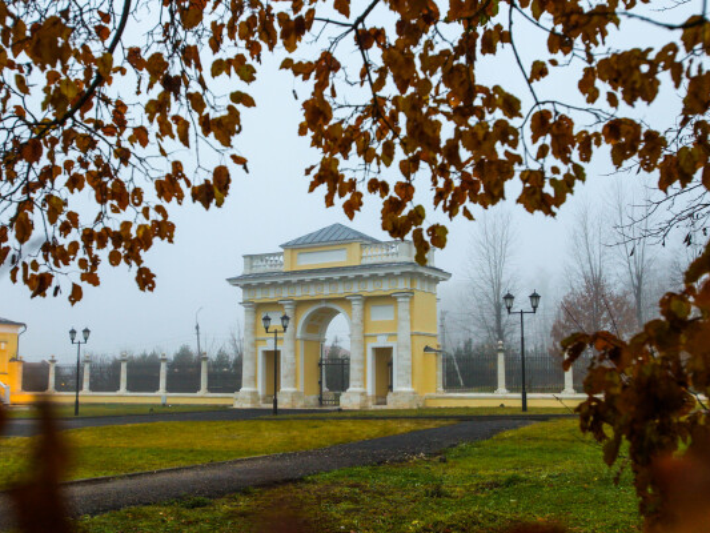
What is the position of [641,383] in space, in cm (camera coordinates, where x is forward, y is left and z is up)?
(213, -88, -36)

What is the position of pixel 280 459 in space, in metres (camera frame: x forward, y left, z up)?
(9.85, 1.06, -2.73)

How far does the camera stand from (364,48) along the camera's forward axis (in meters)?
5.07

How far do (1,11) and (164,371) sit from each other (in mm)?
34313

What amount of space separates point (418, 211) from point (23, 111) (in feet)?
10.6

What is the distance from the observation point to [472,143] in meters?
4.01

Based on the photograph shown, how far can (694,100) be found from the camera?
2.84 m

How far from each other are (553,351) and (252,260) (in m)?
18.3

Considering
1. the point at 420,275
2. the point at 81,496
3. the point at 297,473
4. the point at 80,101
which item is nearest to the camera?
the point at 80,101

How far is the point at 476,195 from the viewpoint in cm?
527

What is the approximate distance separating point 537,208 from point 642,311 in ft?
130

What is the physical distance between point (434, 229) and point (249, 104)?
158 centimetres

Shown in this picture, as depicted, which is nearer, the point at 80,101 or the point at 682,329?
the point at 682,329

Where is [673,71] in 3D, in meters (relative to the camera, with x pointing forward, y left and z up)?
(2.83, -1.29, 0.79)

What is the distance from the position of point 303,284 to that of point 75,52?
25793 millimetres

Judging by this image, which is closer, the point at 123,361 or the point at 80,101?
the point at 80,101

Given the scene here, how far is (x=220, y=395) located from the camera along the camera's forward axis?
33.7m

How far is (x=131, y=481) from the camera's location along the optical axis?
7764 mm

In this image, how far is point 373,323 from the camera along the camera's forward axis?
2954 cm

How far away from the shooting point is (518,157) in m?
3.99

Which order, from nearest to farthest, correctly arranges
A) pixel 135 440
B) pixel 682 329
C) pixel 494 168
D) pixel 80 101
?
pixel 682 329 → pixel 494 168 → pixel 80 101 → pixel 135 440

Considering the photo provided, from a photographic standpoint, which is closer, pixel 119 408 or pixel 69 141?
pixel 69 141

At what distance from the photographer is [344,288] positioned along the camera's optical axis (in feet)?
98.8
